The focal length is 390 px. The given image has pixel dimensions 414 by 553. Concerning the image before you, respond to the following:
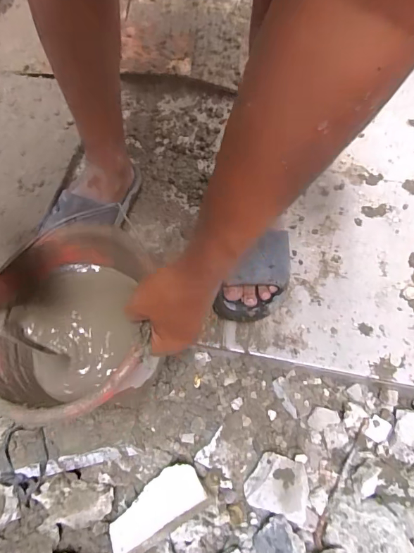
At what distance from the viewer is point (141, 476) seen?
59.0 cm

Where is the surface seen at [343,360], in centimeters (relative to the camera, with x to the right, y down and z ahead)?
(21.6, 13.2, 62.0)

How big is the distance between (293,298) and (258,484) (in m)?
0.291

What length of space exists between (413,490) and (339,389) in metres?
0.173

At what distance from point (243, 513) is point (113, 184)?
1.805ft

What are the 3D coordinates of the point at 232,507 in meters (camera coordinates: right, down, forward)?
(0.038, 0.339, 0.579)

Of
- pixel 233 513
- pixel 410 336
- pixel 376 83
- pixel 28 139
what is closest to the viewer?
pixel 376 83

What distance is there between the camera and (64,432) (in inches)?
23.55

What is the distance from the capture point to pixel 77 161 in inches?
30.63

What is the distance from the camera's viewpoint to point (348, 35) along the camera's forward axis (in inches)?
8.26

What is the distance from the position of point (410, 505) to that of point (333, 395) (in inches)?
7.03

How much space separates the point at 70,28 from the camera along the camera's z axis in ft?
1.526

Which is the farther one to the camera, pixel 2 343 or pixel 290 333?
pixel 290 333

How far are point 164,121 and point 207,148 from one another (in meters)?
0.120

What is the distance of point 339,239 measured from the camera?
71.7 centimetres

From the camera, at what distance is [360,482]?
1.885ft

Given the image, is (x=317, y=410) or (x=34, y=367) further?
(x=317, y=410)

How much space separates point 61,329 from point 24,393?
90 mm

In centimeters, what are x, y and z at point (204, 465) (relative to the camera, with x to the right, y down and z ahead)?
(-0.4, 28.5, 59.5)

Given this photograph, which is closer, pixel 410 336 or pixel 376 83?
pixel 376 83

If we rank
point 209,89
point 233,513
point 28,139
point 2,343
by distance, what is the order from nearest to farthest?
point 2,343, point 233,513, point 28,139, point 209,89

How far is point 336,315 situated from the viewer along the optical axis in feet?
2.138

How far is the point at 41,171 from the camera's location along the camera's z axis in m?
0.733
